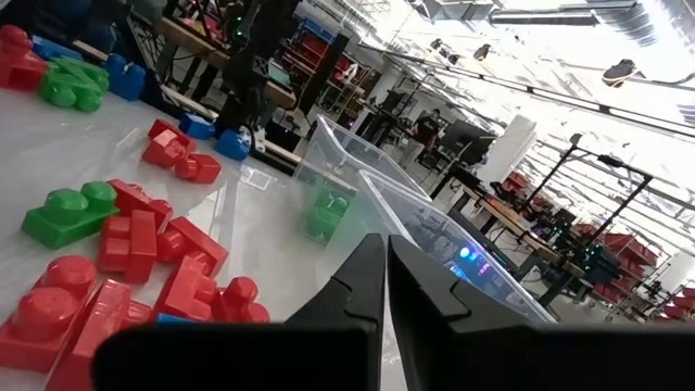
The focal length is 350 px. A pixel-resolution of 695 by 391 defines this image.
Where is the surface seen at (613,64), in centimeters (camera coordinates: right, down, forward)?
(311.5, -152.6, 404.4)

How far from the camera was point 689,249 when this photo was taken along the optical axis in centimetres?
385.1

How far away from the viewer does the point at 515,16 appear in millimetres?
4250

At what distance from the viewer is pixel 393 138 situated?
5160 millimetres

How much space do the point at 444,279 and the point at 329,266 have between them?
38.7cm

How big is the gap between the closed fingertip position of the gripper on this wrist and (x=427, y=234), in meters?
0.418

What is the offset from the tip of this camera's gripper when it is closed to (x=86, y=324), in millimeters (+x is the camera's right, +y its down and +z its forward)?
(-165, 58, 97)

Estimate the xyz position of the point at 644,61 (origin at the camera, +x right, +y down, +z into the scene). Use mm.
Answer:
(2868, -1288, 3333)

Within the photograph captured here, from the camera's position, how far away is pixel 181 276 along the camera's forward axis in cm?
28.6

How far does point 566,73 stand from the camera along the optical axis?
469.4 cm

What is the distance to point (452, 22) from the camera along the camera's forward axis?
523.4 centimetres

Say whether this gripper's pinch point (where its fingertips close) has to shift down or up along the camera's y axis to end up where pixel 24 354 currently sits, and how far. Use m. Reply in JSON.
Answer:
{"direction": "down", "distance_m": 0.070}

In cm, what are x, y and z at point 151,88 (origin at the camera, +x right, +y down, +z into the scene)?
(-36.5, -20.1, 65.4)

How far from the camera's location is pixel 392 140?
5.164 m

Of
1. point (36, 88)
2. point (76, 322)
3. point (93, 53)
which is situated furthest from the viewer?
point (93, 53)

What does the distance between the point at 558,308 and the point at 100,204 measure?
175.79 inches

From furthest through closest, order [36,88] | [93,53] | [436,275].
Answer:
[93,53]
[36,88]
[436,275]

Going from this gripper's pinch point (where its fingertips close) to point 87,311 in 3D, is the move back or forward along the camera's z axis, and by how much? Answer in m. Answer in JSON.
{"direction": "forward", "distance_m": 0.115}

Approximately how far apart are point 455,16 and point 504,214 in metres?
3.184

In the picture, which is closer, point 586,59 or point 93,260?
point 93,260

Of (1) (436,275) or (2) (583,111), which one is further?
(2) (583,111)

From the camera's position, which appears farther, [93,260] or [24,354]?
[93,260]

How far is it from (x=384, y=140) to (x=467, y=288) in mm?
5192

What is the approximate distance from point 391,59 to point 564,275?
3.821m

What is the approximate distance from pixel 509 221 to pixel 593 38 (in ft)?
7.630

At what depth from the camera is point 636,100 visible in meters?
4.010

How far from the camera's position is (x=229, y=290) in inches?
12.05
